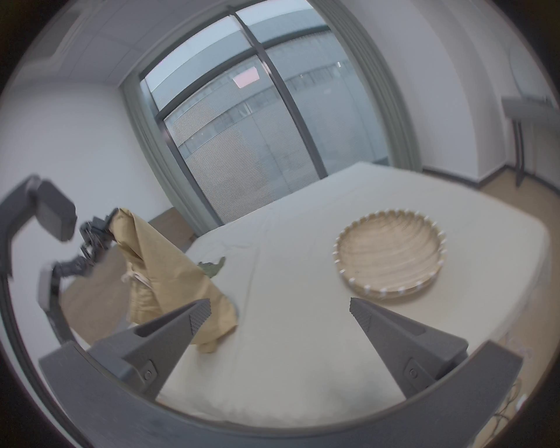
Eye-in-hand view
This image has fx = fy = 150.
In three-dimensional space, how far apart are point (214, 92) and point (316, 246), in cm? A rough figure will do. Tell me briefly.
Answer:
The distance of point (214, 92) from point (316, 246) is about 194cm.
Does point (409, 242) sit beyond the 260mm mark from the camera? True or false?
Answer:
true
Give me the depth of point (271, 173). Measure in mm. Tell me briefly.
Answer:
In this image, the depth of point (271, 173) is roughly 1664mm.
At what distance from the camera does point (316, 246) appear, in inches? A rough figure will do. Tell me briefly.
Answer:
In this image, the depth of point (316, 246) is roughly 22in.
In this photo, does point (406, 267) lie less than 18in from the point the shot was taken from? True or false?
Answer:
true
